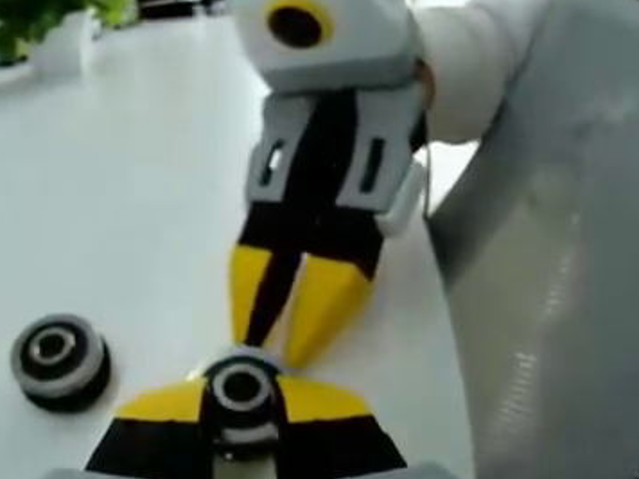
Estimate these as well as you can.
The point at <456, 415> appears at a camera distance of 14.2 cm.
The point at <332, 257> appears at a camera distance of 14.3 cm.
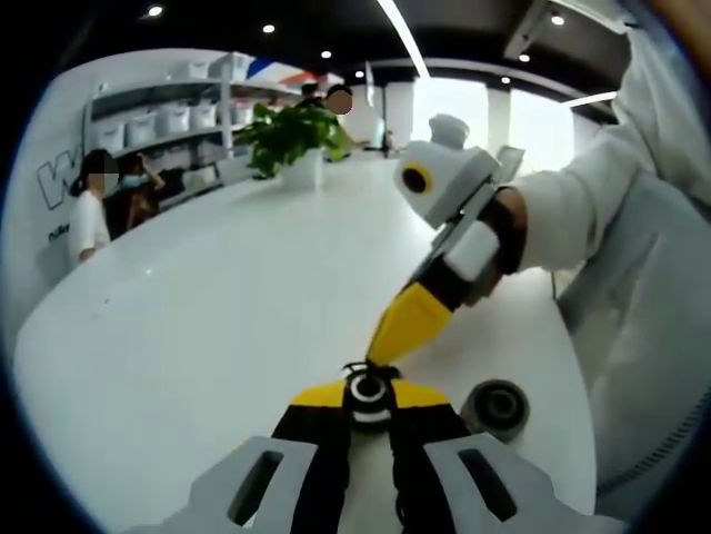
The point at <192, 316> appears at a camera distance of 19.3 cm.
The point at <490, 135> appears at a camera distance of 369.1 cm.
